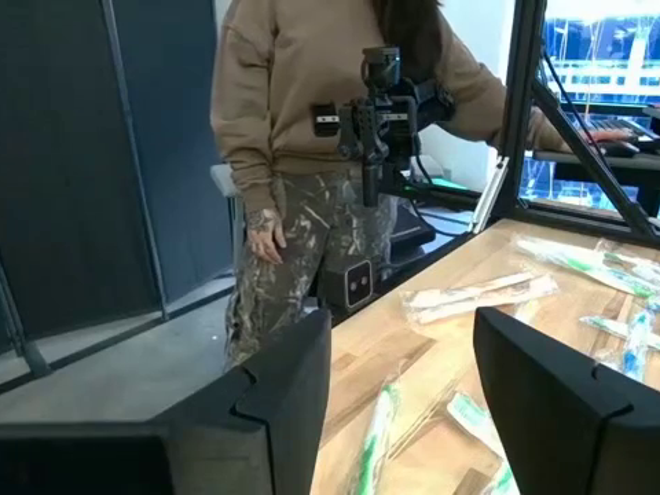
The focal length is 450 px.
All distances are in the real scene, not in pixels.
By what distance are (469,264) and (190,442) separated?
1.900 feet

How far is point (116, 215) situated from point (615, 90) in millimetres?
3023

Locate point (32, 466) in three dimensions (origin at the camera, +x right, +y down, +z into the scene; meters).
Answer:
(-0.023, 0.017, 0.037)

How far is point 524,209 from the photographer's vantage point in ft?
2.462

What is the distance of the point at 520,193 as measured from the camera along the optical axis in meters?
0.781

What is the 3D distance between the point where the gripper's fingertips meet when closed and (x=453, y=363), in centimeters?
30.2

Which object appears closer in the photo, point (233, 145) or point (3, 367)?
point (233, 145)

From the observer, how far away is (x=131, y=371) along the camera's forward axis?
1755 millimetres

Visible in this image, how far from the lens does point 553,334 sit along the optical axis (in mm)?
420

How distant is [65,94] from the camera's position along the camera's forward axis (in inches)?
63.23

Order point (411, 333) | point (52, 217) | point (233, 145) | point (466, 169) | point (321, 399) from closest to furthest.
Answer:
point (321, 399) < point (411, 333) < point (233, 145) < point (52, 217) < point (466, 169)

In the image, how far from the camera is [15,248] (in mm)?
1635

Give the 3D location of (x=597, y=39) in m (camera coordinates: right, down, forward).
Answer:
(1.717, -1.339, 2.701)

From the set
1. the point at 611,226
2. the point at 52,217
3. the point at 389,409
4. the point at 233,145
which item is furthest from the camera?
the point at 52,217

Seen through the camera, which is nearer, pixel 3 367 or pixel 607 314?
pixel 607 314

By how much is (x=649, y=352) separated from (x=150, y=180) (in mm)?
1889

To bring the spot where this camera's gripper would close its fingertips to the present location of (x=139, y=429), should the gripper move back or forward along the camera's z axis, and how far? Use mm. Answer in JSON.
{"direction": "back", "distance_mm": 72}

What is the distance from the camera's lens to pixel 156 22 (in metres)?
1.765

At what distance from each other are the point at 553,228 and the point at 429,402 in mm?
493

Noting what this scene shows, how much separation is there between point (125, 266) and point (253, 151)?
1324mm

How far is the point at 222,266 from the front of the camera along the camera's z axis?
2.317 m

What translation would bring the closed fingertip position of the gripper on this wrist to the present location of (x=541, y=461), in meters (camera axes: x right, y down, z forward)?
(0.015, 0.017, -0.036)

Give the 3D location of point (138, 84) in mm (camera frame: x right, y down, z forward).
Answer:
(-734, -629, 1778)

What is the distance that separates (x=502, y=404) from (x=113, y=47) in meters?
1.934

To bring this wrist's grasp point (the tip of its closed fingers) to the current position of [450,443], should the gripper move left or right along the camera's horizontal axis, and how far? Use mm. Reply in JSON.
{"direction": "right", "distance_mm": 64}

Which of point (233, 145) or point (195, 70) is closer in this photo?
point (233, 145)

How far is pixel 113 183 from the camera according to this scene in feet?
5.922
